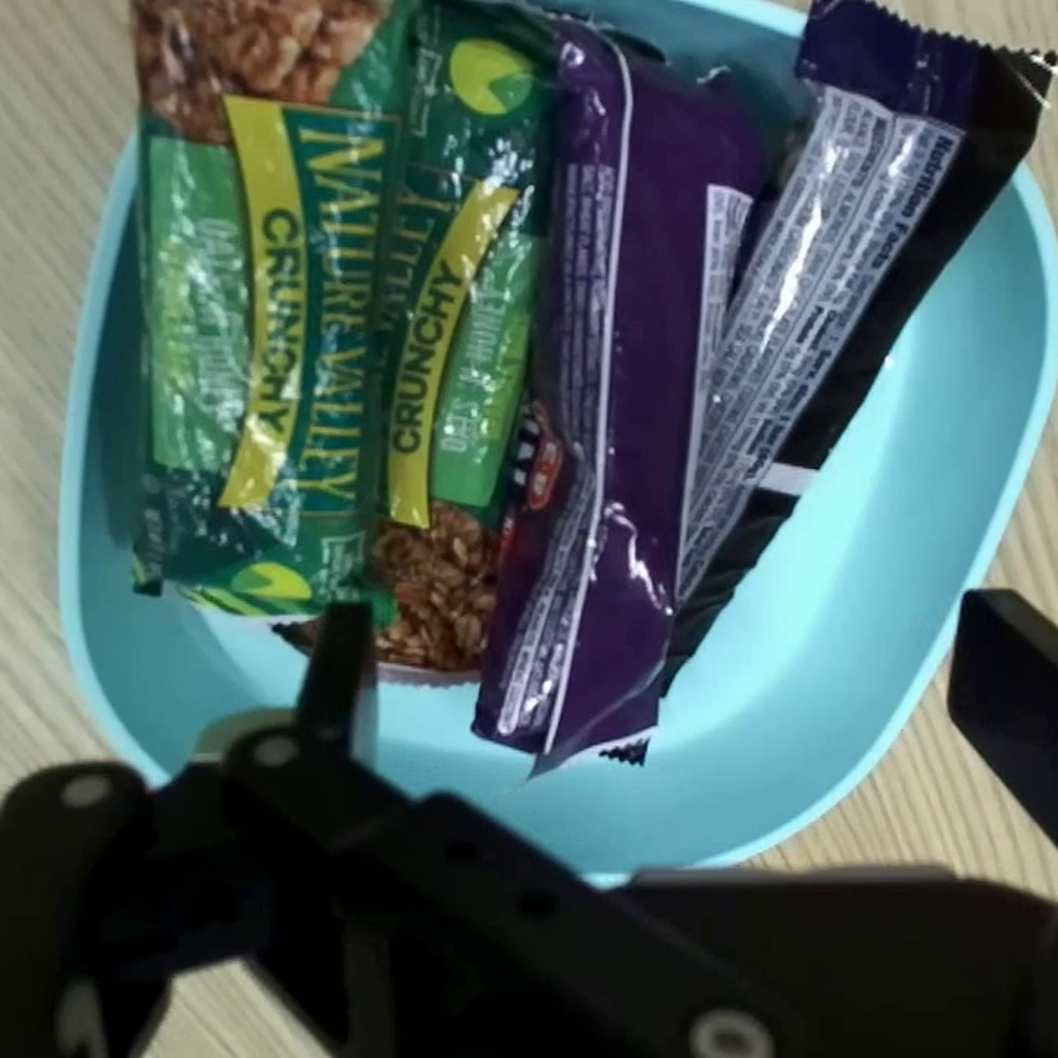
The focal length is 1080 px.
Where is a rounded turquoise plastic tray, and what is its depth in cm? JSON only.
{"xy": [810, 670], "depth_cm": 26.7}
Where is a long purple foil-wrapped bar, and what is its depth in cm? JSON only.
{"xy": [660, 152], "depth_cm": 18.3}
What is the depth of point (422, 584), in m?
0.220
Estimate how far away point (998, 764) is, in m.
0.146
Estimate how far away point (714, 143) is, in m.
0.187
